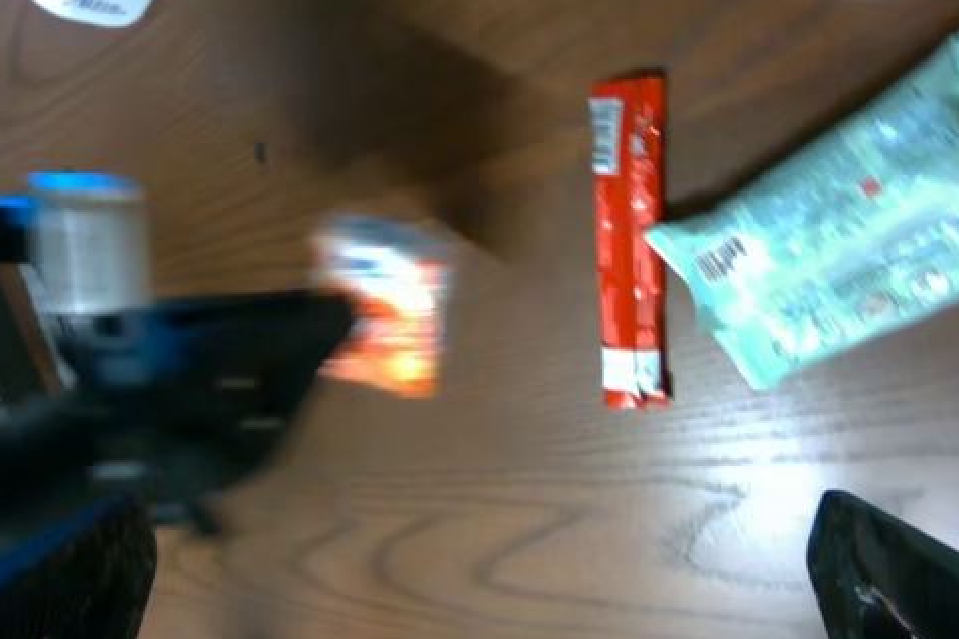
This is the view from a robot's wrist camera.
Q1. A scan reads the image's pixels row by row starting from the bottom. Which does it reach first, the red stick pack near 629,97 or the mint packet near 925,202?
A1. the mint packet

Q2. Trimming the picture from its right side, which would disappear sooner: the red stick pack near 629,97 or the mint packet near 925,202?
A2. the mint packet

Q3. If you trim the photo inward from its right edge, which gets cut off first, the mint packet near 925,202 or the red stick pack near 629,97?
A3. the mint packet

